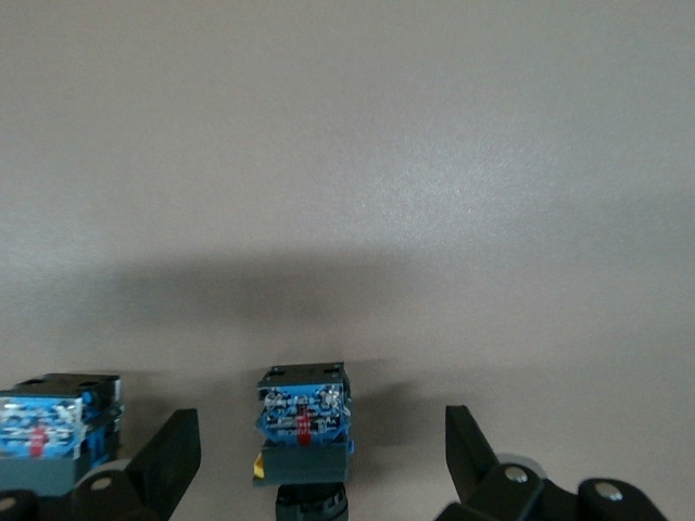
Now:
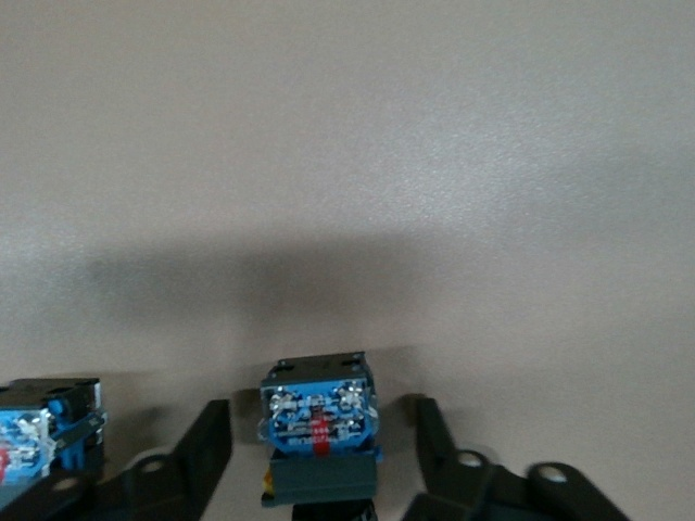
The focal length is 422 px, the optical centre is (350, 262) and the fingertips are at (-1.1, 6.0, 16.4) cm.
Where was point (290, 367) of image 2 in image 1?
[281, 372]
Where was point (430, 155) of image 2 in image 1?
[426, 185]
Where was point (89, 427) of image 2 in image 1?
[110, 416]
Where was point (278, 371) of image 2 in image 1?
[272, 375]
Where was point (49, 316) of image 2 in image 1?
[80, 321]
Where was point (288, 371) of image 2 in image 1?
[280, 376]
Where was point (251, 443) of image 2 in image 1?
[249, 431]
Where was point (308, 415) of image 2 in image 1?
[295, 411]
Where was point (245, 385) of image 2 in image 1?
[245, 385]
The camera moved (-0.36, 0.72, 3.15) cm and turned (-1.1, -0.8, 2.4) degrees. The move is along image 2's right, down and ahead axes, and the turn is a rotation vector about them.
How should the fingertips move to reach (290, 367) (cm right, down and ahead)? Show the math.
Same point in image 1: (281, 372)
Lens distortion: small
Without the rotation = (281, 372) rotated by (1.1, 0.8, -2.4) degrees = (292, 366)
Parallax in x = 292 - 290 = 2 px, too small to triangulate
Depth by eye: about 14.8 cm
Right of the camera = (x - centre x) * depth / focal length = (290 - 350) * 14.8 / 422 = -2.1 cm
Down from the camera = (y - centre y) * depth / focal length = (367 - 262) * 14.8 / 422 = 3.7 cm
From the fingertips = (right, down, depth) - fingertips = (-2.1, 3.7, 14.8) - (-1.1, 6.0, 16.4) = (-1.0, -2.3, -1.6) cm
Would the fingertips close on that exact spot? no
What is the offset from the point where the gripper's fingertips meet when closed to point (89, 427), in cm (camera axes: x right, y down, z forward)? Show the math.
Same point in image 1: (110, 416)
Lens distortion: small
Without the rotation = (110, 416) rotated by (1.1, 0.8, -2.4) degrees = (126, 415)
Parallax in x = 126 - 89 = 37 px
Pixels from centre = 126 - 350 = -224 px
Depth = (focal length * move right - pixels from centre * move ahead) / parallax = (422 * (-0.36) - (-224) * 3.15) / 37 = (-151.92 - (-705.6)) / 37 = 553.68 / 37 = 15.0 cm
Right of the camera = (x - centre x) * depth / focal length = (89 - 350) * 15.0 / 422 = -9.3 cm
Down from the camera = (y - centre y) * depth / focal length = (427 - 262) * 15.0 / 422 = 5.9 cm
From the fingertips = (right, down, depth) - fingertips = (-9.3, 5.9, 15.0) - (-1.1, 6.0, 16.4) = (-8.2, -0.1, -1.4) cm
Would the fingertips close on that exact spot? no
